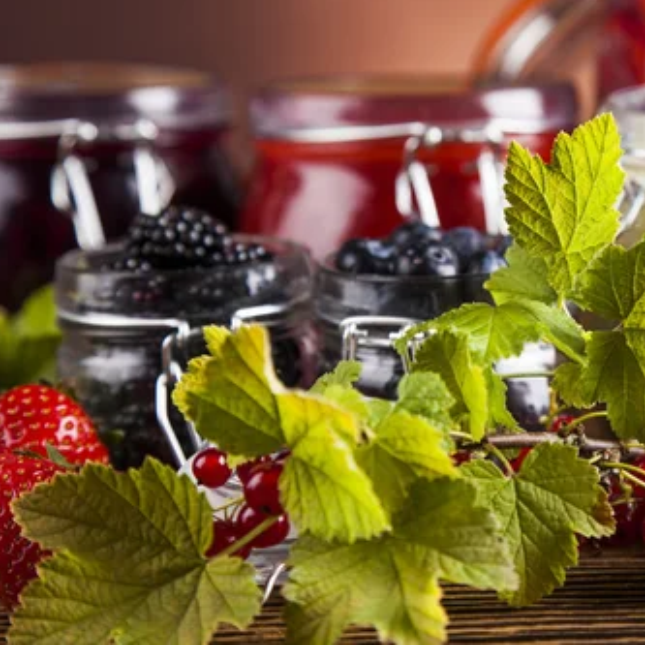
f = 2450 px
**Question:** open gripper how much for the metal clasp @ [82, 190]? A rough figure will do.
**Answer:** 3 centimetres

